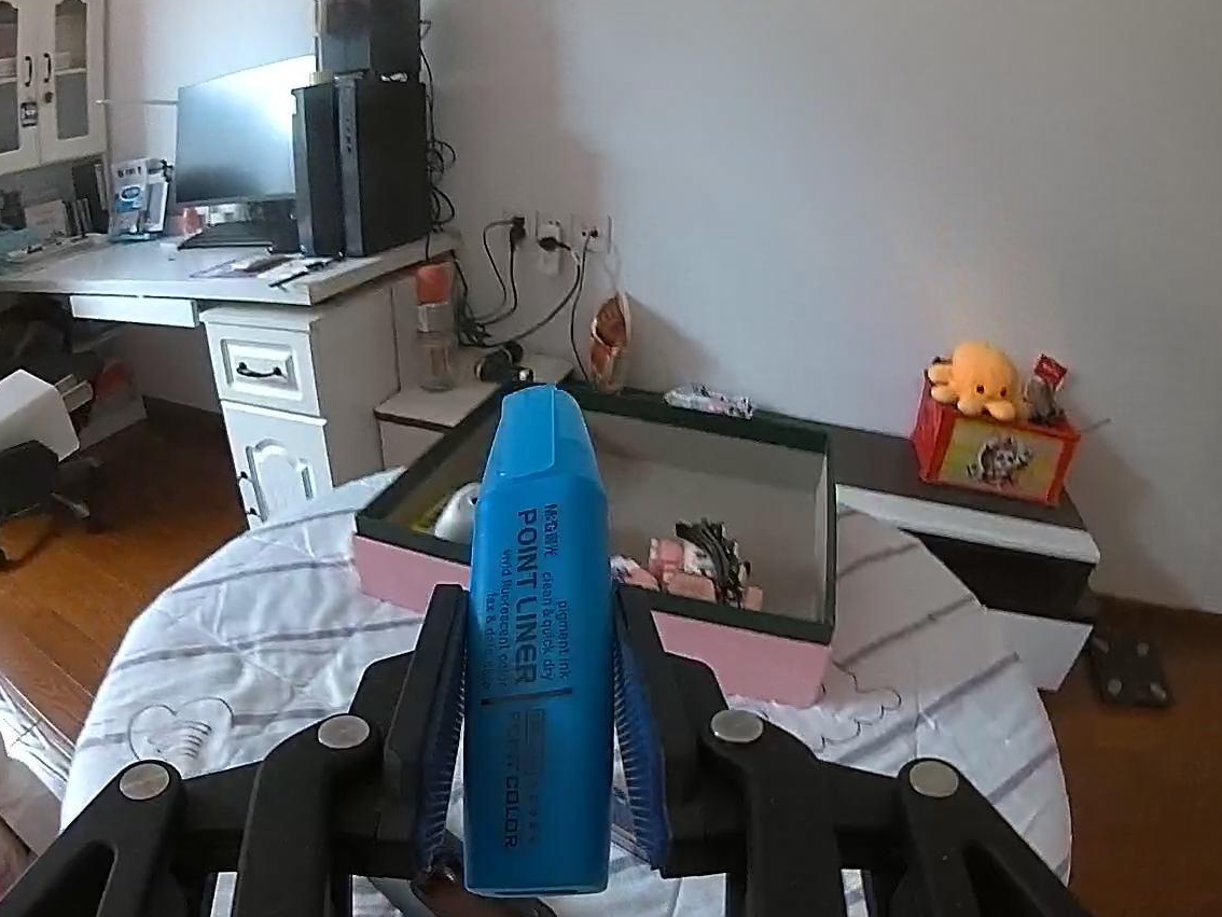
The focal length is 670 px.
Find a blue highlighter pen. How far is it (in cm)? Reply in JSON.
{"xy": [542, 651], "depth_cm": 9.5}
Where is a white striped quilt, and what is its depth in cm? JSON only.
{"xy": [203, 672], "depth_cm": 32.7}
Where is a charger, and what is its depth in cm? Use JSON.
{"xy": [3, 418], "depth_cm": 14.8}
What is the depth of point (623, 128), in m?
1.269
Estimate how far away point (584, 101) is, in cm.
127.2
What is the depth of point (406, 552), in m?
0.373
